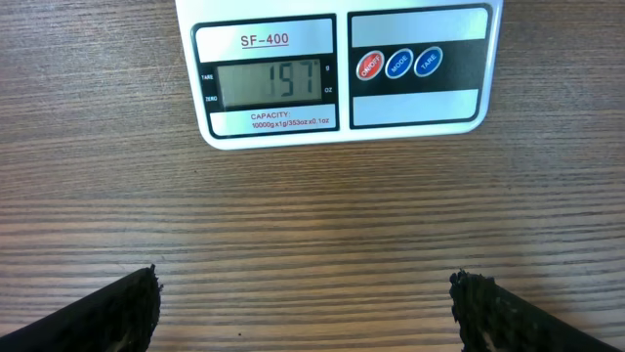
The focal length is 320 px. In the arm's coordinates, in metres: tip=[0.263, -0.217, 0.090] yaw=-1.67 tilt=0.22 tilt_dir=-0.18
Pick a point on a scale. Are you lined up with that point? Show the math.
Scale: at (319, 71)
Spot straight below the gripper: (309, 192)
Error right in the image: about 0.004 m
Error up in the image: about 0.069 m
Image right, in the arm's axes = (cos(yaw), sin(yaw)) = (cos(-1.67), sin(-1.67)) = (-0.099, -0.995)
Image up, in the arm's axes = (-sin(yaw), cos(yaw)) = (0.995, -0.099)
Move = error right * image right + error up * image up = 0.004 * (-0.099, -0.995) + 0.069 * (0.995, -0.099) = (0.068, -0.011) m
Goal = tip + move = (0.263, -0.217) + (0.068, -0.011) = (0.331, -0.228) m
Length of the move = sqrt(0.068^2 + (-0.011)^2) = 0.069 m
Lined up (within 0.02 m)? 0.069 >= 0.02, so no
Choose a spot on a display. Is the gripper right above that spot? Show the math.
Display: at (271, 82)
Spot straight below the gripper: (309, 192)
Error right in the image: about -0.019 m
Error up in the image: about 0.063 m
Image right, in the arm's axes = (cos(yaw), sin(yaw)) = (cos(-1.67), sin(-1.67)) = (-0.099, -0.995)
Image up, in the arm's axes = (-sin(yaw), cos(yaw)) = (0.995, -0.099)
Move = error right * image right + error up * image up = -0.019 * (-0.099, -0.995) + 0.063 * (0.995, -0.099) = (0.065, 0.013) m
Goal = tip + move = (0.263, -0.217) + (0.065, 0.013) = (0.328, -0.204) m
Length of the move = sqrt(0.065^2 + 0.013^2) = 0.066 m
Lined up (within 0.02 m)? 0.066 >= 0.02, so no
